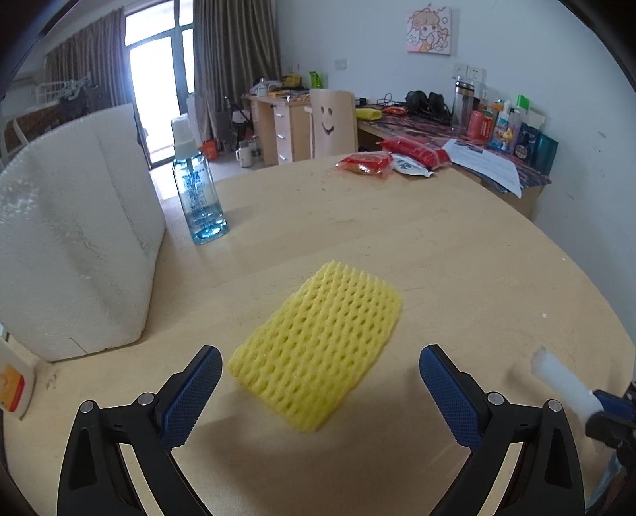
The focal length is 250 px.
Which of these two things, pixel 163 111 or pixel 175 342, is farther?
pixel 163 111

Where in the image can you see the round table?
(457, 254)

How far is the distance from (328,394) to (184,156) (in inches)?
8.39

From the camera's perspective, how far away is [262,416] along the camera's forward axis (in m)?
0.119

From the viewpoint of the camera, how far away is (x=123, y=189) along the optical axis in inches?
5.82

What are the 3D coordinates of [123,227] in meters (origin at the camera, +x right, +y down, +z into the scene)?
(-0.156, -0.039, 0.146)

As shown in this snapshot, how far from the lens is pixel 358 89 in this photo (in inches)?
51.53

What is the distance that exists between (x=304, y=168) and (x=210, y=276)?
0.768ft

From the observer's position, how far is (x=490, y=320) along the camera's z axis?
158mm

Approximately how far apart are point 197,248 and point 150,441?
0.206 metres

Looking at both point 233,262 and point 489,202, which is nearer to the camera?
point 233,262

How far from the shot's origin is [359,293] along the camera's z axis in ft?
0.520

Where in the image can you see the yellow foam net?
(318,345)

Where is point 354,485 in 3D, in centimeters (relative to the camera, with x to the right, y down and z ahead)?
(1.8, 10.7, 9.1)

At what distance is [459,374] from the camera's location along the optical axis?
0.254ft

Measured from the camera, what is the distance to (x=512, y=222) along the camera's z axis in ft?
0.866

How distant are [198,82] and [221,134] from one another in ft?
2.805

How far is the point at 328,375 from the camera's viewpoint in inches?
5.07

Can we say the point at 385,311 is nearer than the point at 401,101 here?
Yes
